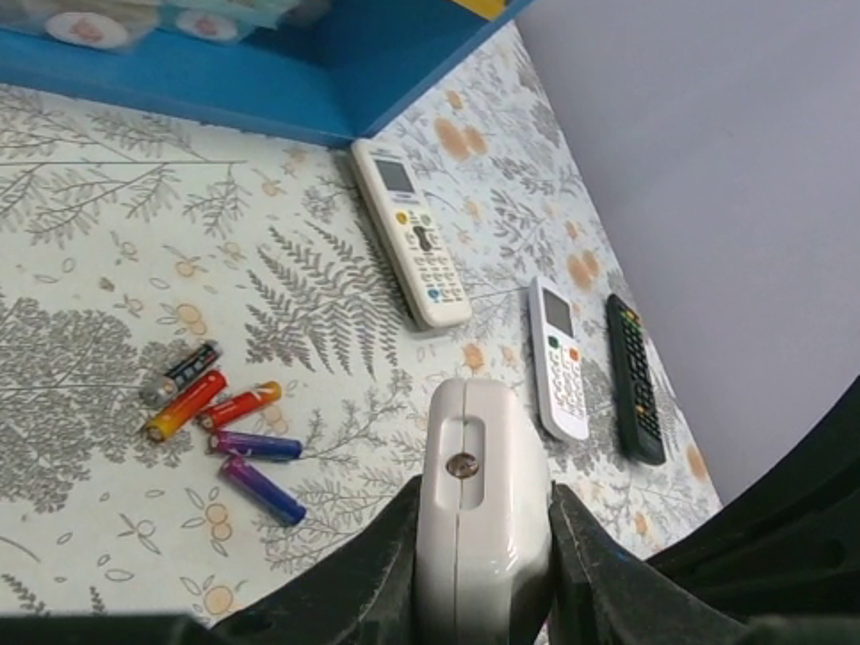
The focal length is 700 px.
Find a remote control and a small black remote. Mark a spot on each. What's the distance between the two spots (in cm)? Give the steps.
Remote control: pixel (399, 212), depth ~ 44.5 cm
Small black remote: pixel (641, 439), depth ~ 60.7 cm
Offset in the image plane ~ 24.0 cm
Depth offset = 60.7 - 44.5 = 16.2 cm
Straight-line distance = sqrt(offset in the image plane**2 + depth offset**2) = sqrt(24.0**2 + 16.2**2) = 29.0 cm
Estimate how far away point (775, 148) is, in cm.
71.9
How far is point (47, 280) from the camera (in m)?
0.279
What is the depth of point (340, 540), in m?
0.347
